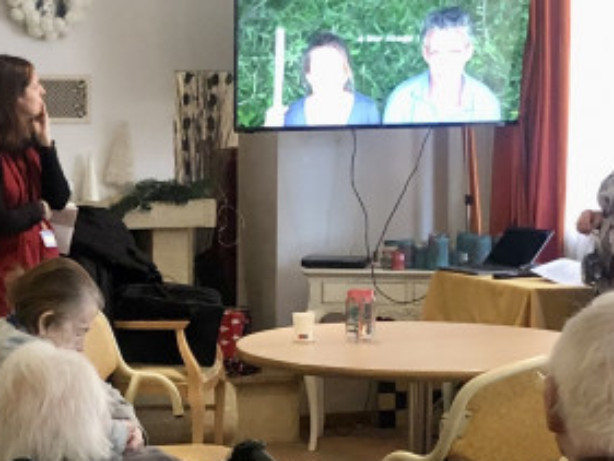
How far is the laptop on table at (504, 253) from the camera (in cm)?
644.1
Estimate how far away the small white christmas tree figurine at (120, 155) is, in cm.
737.1
